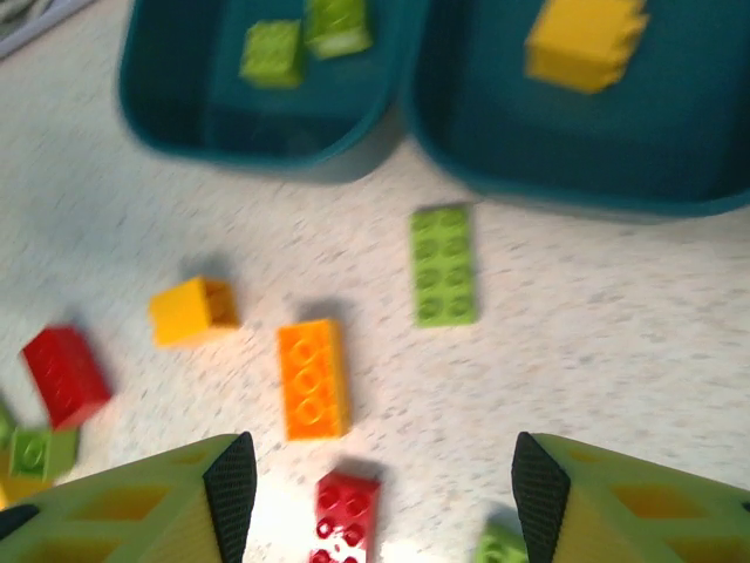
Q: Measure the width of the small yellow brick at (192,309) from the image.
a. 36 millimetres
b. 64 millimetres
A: a.
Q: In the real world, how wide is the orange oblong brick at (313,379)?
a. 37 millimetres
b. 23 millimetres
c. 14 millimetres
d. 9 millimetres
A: a.
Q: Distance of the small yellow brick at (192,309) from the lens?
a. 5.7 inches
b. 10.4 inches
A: b.
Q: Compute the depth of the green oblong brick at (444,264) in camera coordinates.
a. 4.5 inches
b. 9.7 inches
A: b.
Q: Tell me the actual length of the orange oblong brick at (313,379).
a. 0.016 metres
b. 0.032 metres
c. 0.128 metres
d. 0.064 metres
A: d.
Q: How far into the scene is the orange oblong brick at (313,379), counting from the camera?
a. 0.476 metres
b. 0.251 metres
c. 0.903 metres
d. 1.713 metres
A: b.
